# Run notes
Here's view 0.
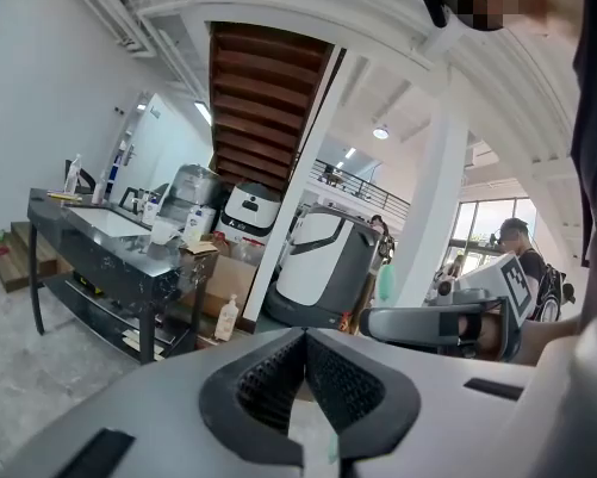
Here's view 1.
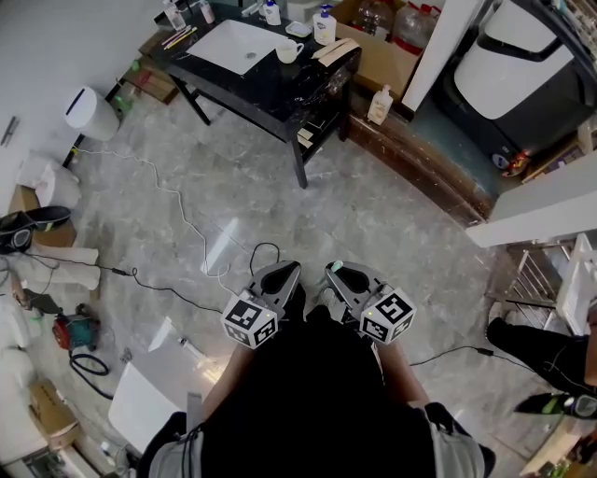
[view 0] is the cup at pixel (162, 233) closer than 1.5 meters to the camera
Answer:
Yes.
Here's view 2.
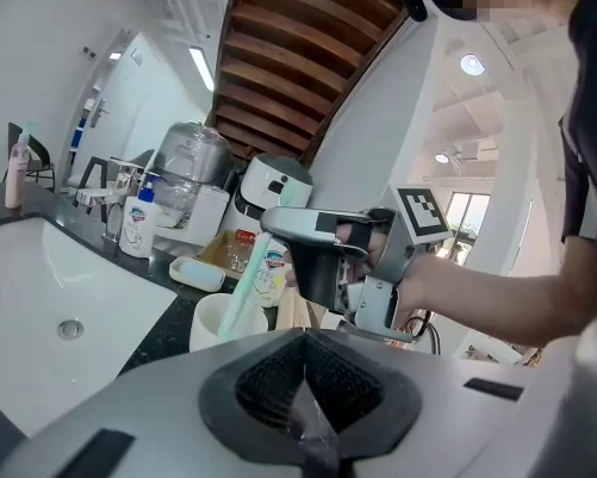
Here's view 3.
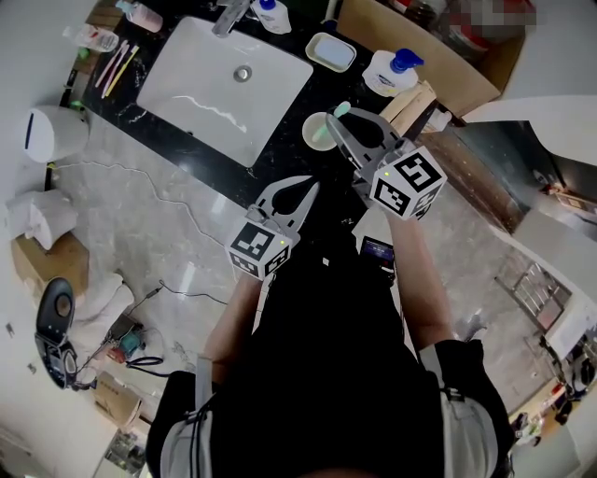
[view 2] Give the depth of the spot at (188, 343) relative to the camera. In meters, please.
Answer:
0.19
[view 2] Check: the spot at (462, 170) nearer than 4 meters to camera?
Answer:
No.
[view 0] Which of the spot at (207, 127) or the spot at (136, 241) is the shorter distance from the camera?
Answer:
spot at (136, 241)
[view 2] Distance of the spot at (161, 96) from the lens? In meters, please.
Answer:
2.03
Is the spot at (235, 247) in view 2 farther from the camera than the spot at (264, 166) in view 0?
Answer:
No.
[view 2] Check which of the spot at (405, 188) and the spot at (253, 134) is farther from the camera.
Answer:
spot at (253, 134)
